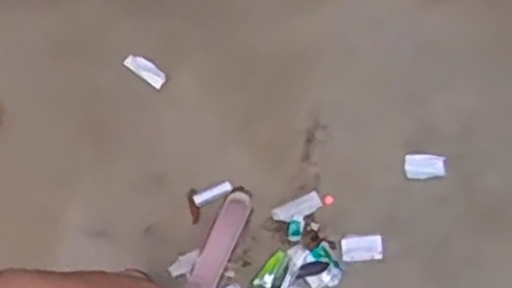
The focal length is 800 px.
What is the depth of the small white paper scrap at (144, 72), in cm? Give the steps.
Endpoints: (127, 56), (164, 83)
Physical size ≈ 8.0 cm
Apparent size = √((164 - 127)² + (83 - 56)²) = 46 px
Depth = focal length × physical size / apparent size = 800 × 8.0 / 46 = 139.1 cm
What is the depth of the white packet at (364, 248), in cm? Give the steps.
Endpoints: (340, 249), (383, 247)
Physical size ≈ 7.2 cm
Apparent size = √((383 - 340)² + (249 - 247)²) = 43 px
Depth = focal length × physical size / apparent size = 800 × 7.2 / 43 = 134.0 cm
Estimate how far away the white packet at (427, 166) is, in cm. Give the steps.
Endpoints: (403, 166), (445, 166)
Physical size ≈ 7.2 cm
Apparent size = 445 - 403 = 42 px
Depth = focal length × physical size / apparent size = 800 × 7.2 / 42 = 137.1 cm
